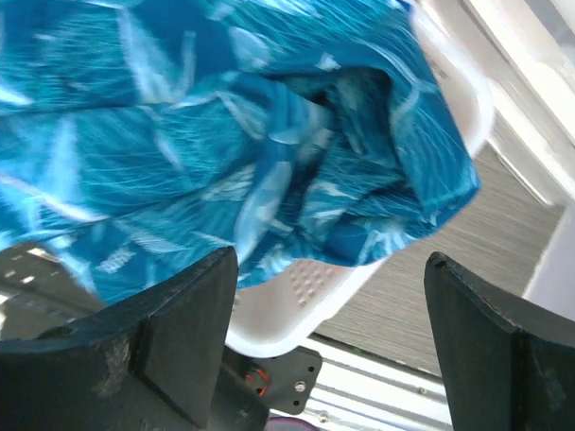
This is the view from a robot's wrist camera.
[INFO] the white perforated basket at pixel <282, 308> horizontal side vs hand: left
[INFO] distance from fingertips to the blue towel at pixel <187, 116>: 11.7 centimetres
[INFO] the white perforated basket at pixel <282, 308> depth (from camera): 31.0 centimetres
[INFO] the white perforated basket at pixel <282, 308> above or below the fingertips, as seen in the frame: below
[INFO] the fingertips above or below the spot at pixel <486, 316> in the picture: above
